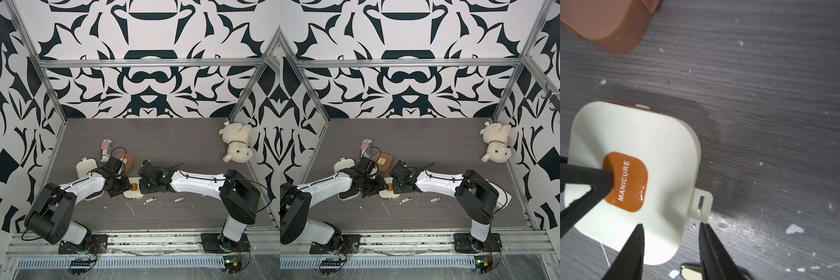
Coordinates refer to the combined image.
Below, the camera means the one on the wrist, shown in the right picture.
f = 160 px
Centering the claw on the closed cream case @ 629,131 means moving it 4 cm left and 4 cm up.
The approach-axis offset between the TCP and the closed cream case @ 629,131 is 4 cm.
